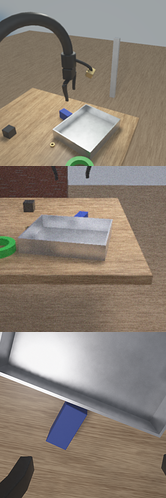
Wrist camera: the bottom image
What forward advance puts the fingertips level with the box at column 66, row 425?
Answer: 13.5 centimetres.
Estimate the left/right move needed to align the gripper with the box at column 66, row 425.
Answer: Left by 3.5 centimetres.
